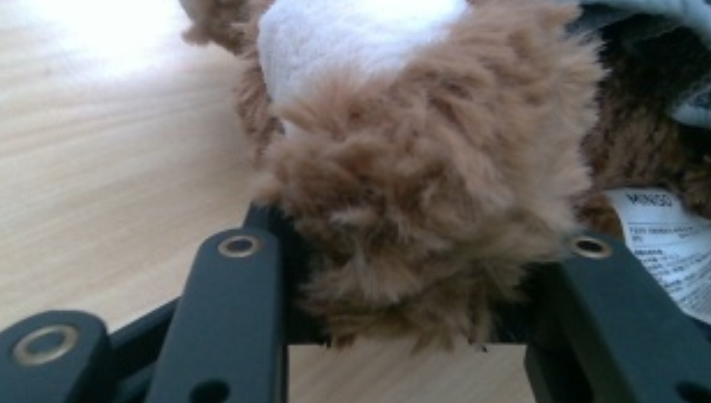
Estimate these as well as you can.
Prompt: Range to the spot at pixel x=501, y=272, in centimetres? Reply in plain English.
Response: The camera is separated from the spot at pixel x=501, y=272 by 7.5 cm.

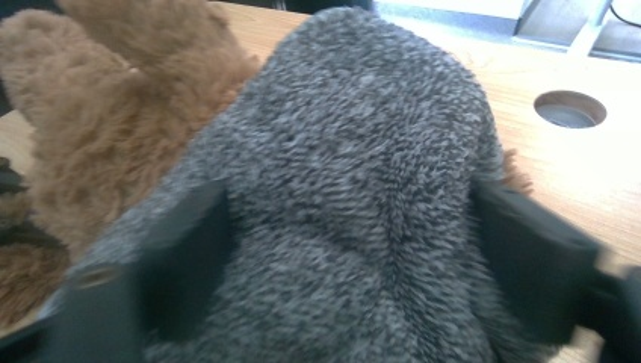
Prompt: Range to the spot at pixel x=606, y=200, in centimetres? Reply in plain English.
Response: The camera is separated from the spot at pixel x=606, y=200 by 20.8 cm.

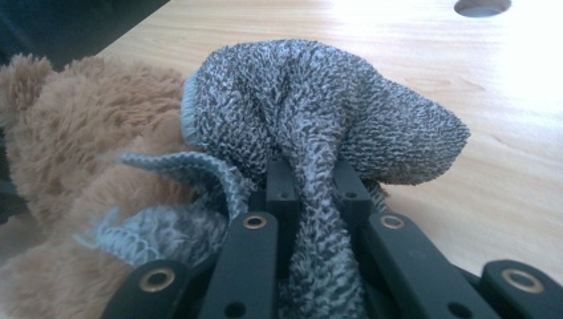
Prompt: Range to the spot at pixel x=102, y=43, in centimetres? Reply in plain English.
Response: The camera is separated from the spot at pixel x=102, y=43 by 109.1 cm.

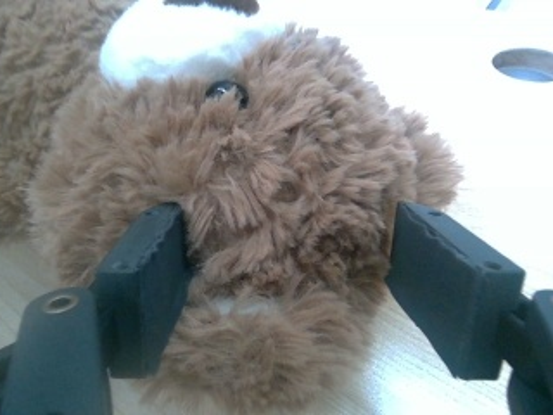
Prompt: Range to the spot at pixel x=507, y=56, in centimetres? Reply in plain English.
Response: The camera is separated from the spot at pixel x=507, y=56 by 29.2 cm.

